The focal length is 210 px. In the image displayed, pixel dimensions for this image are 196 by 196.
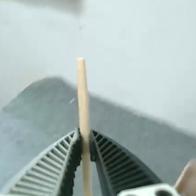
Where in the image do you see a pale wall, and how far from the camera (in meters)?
(163,43), 0.399 meters

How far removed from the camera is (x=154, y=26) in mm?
387

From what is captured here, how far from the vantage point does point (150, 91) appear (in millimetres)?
481

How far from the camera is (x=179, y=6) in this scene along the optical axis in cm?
34.7

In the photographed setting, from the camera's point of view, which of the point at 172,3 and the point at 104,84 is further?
the point at 104,84

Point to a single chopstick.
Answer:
[81, 89]

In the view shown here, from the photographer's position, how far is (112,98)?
0.545m

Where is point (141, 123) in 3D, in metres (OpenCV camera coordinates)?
(0.099, 0.057, 0.469)

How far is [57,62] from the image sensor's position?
0.560m

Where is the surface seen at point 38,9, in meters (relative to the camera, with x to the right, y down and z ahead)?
(-0.143, -0.212, 0.496)

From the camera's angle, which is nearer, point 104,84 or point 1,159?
point 1,159

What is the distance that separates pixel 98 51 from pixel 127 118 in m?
0.170

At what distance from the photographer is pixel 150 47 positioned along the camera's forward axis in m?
0.417

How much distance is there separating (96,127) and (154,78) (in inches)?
6.59

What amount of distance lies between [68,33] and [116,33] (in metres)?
0.124

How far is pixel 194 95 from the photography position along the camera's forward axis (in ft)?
1.431

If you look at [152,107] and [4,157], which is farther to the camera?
[152,107]

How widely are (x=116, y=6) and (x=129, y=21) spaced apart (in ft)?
0.119

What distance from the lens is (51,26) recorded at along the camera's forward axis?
503 mm
